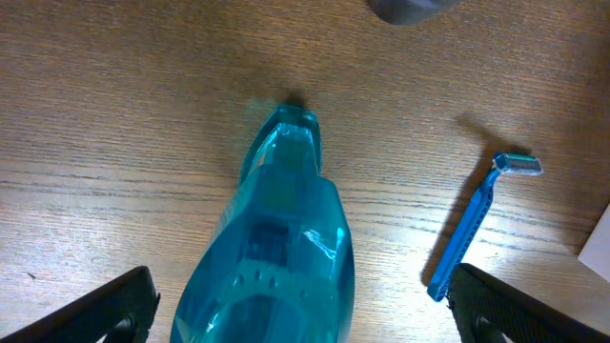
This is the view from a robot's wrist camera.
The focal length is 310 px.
Input: How far does the camera sit from the point at (x=428, y=203)? Use mm.
Output: ~201 millimetres.
Input: Is the point at (x=73, y=288) or the point at (x=209, y=20) the nearer one?
Output: The point at (x=209, y=20).
Input: distance camera the point at (x=227, y=127)
Use mm.
Output: ~180 millimetres.
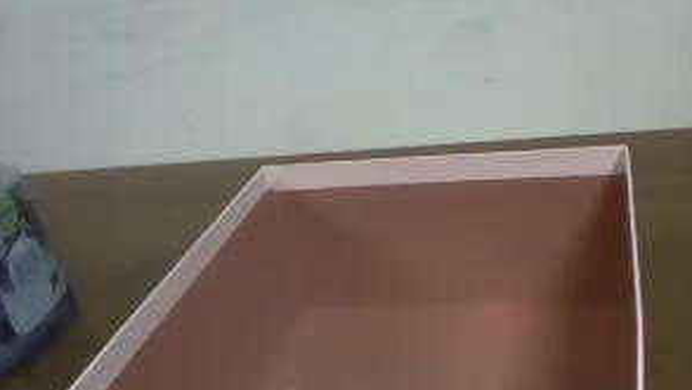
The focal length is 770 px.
Input: How far does the camera sit from the point at (x=445, y=17)? Use mm.
Output: ~593 millimetres.
Input: Is the point at (x=17, y=251) or the point at (x=671, y=114) the nearer one?
Output: The point at (x=17, y=251).
Input: distance camera the point at (x=157, y=46)
Use mm.
Output: ~678 millimetres.
